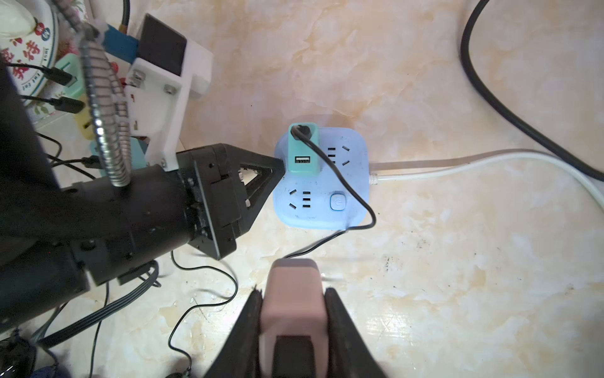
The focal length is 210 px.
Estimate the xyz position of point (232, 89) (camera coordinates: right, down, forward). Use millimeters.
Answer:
(-80, -111, 272)

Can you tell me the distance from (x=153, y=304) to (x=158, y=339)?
40 millimetres

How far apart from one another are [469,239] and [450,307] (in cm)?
6.9

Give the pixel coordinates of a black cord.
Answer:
(356, 196)

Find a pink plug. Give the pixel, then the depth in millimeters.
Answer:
(292,314), 78 millimeters

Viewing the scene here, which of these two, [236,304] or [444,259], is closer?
[444,259]

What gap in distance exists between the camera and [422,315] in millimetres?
225

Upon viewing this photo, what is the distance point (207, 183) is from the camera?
13.5 centimetres

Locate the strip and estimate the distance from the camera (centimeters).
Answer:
[327, 196], 21.6 centimeters

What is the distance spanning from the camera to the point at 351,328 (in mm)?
71

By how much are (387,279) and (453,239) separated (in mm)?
79

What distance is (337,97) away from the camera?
250mm

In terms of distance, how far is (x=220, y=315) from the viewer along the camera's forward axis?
26.0 centimetres

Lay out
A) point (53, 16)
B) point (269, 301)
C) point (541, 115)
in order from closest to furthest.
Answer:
point (269, 301) → point (541, 115) → point (53, 16)

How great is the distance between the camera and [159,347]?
0.270 metres

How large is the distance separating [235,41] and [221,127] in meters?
0.106

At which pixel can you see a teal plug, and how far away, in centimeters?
(302, 150), 17.5 centimeters

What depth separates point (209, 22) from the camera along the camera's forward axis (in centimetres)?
28.2

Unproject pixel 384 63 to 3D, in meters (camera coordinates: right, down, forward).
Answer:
(0.104, -0.127, 0.244)

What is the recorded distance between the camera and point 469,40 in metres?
0.231
